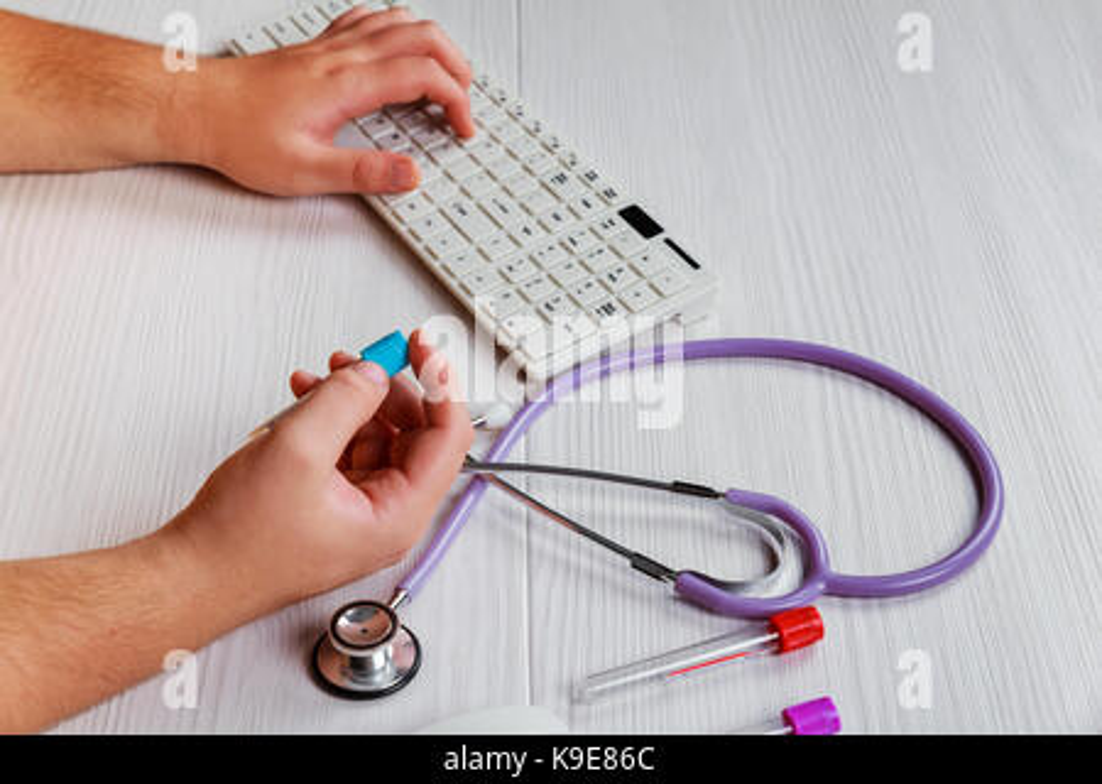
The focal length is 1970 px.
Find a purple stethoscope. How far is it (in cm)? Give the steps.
Location: (397, 650)
Edges: (319, 645), (980, 439)
Apparent span = √((980 - 319)² + (645 - 439)²) = 692 px
Physical span ≈ 29.2 cm
Depth = focal length · physical span / apparent span = 1970 · 29.2 / 692 = 83.1 cm
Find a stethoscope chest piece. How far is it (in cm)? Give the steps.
Location: (366, 652)
Edges: (314, 665), (419, 645)
Apparent span = √((419 - 314)² + (665 - 645)²) = 107 px
Physical span ≈ 4.4 cm
Depth = focal length · physical span / apparent span = 1970 · 4.4 / 107 = 81.0 cm
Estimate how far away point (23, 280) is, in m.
0.971
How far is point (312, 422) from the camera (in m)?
0.832
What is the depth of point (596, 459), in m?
0.901
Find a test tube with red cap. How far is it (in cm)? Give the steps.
Location: (713, 655)
Edges: (576, 694), (821, 623)
Apparent span = √((821 - 576)² + (694 - 623)²) = 255 px
Physical span ≈ 10.6 cm
Depth = focal length · physical span / apparent span = 1970 · 10.6 / 255 = 81.9 cm
